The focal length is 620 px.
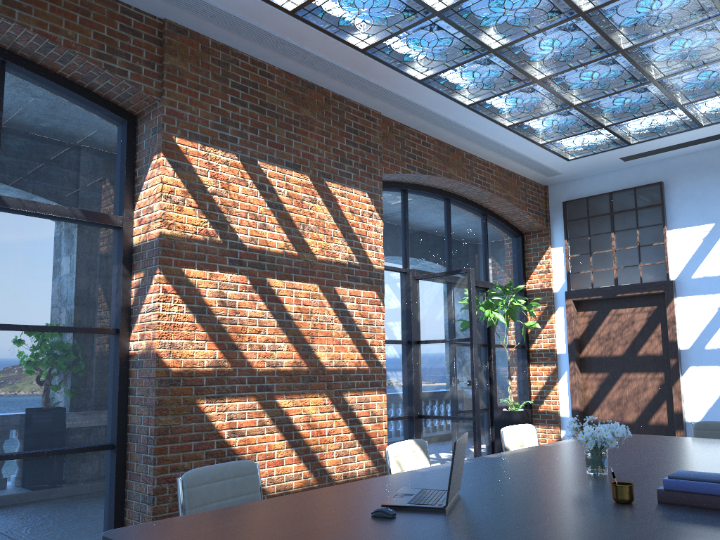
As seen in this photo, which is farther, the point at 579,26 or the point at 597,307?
the point at 597,307

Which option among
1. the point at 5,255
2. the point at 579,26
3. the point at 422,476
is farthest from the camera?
the point at 579,26

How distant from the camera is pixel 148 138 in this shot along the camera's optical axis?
15.3 ft

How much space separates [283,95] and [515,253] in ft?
15.9

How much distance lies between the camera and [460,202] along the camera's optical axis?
804cm

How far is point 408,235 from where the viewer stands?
23.7ft

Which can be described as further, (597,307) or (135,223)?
(597,307)

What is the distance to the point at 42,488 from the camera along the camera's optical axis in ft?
13.7

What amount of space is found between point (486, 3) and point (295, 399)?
3.40 metres

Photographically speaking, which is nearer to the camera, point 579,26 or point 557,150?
point 579,26

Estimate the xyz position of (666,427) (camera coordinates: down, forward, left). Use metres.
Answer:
(1.64, 7.73, -3.80)

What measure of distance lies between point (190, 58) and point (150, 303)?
190 cm

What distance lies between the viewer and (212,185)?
15.8 feet

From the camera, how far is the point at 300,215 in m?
5.44

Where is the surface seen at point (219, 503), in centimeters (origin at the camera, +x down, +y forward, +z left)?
(101, 302, 68)

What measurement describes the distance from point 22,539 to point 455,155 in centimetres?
571

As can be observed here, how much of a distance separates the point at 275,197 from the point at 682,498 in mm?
3759

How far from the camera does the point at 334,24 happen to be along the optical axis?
4782 mm

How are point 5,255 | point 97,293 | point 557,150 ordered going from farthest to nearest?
point 557,150, point 97,293, point 5,255

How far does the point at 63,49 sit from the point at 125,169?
919 mm

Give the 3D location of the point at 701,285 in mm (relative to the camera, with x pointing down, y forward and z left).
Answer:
(-109, 7529, -4125)

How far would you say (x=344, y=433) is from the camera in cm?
558

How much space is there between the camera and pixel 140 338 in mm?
4507
